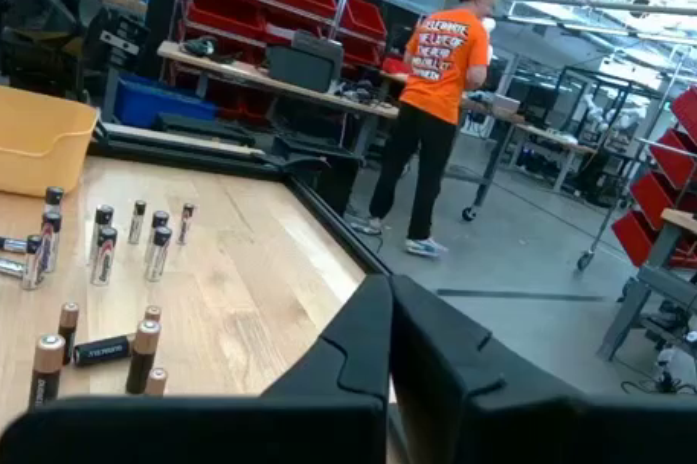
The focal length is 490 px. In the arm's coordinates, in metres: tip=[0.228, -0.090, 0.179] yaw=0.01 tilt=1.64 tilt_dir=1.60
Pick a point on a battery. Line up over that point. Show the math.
Battery: pixel (48, 362)
Where the gripper would land: below the picture
Offset right in the picture ≈ -0.132 m
Offset up in the picture ≈ 0.135 m
Picture right, in the arm's axes = (cos(yaw), sin(yaw)) = (cos(0.01), sin(0.01)) = (1.000, 0.010)
Picture up, in the arm's axes = (-sin(yaw), cos(yaw)) = (-0.010, 1.000)
Move = offset right × picture right + offset up × picture up = -0.132 × (1.000, 0.010) + 0.135 × (-0.010, 1.000) = (-0.133, 0.134) m
Goal = tip + move = (0.228, -0.090) + (-0.133, 0.134) = (0.095, 0.044) m
Distance to move = √((-0.133)² + 0.134²) = 0.189 m
Lined up before the move (within 0.02 m)? 0.189 ≥ 0.02, so no
